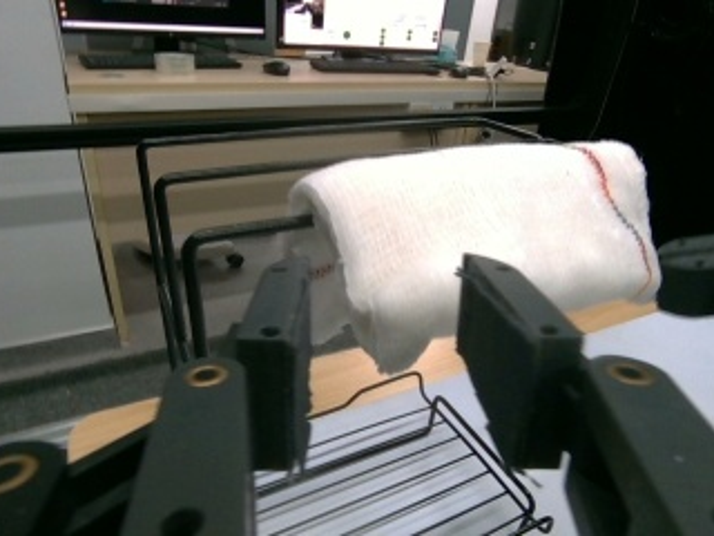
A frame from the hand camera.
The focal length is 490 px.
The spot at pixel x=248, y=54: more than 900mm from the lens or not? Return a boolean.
True

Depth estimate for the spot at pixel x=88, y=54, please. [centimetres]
The camera is 129.2cm from the spot at pixel x=88, y=54.

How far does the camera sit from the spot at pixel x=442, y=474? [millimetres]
387mm.

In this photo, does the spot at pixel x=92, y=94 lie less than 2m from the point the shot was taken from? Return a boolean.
True

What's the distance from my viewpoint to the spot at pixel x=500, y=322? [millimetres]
It's 85mm away.

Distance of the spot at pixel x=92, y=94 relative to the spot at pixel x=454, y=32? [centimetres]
Just about 143.1cm.

